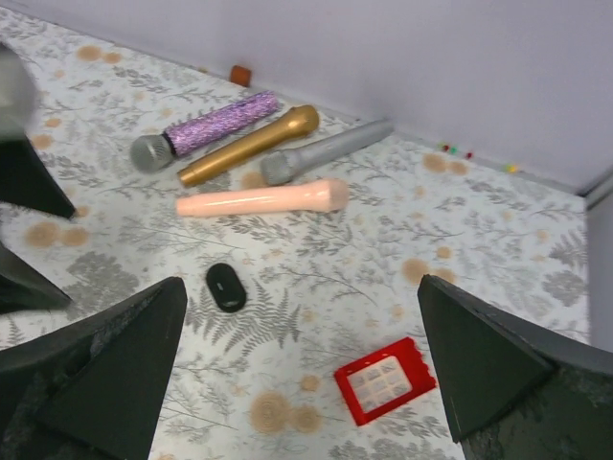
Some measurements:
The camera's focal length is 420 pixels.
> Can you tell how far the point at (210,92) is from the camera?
27 inches
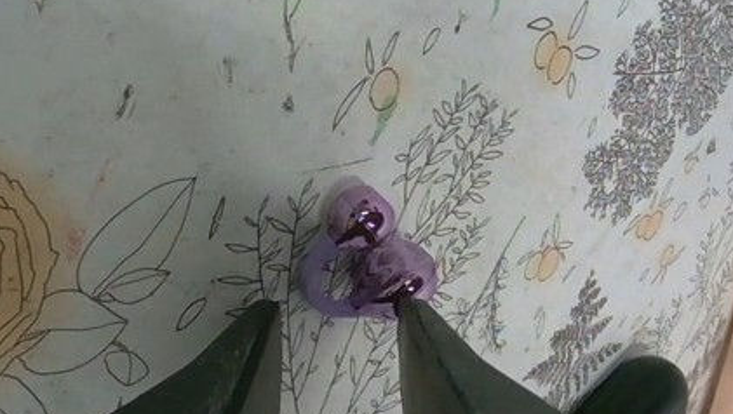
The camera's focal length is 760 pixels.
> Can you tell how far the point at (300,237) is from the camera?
6 inches
